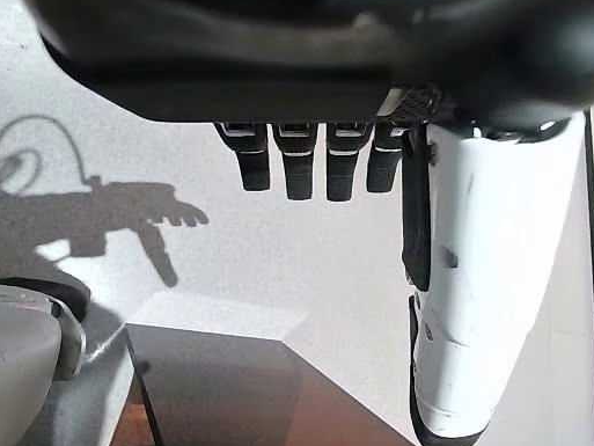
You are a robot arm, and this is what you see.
Input: Along the viewing direction, how far away is the surface at (105, 363)? [centimetres] Round it. Return JSON.
Output: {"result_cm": 59}
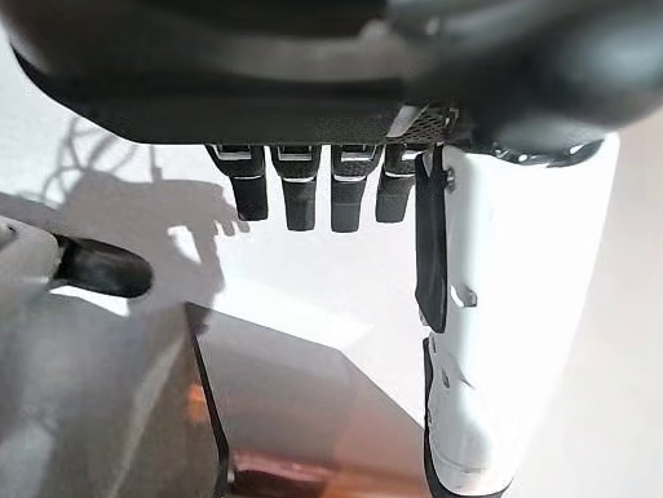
Input: Along the viewing direction, how far away is the surface at (606, 448)? [centimetres] Round it. Return JSON.
Output: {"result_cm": 115}
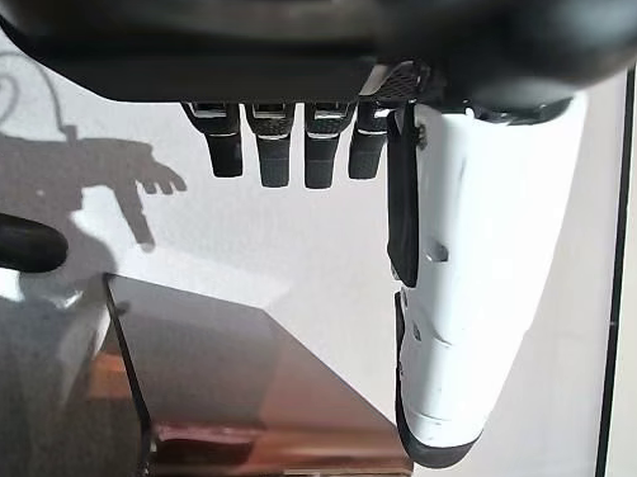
Input: Along the viewing direction, how far away is the surface at (307, 201)? [centimetres] Round it. Return JSON.
Output: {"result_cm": 83}
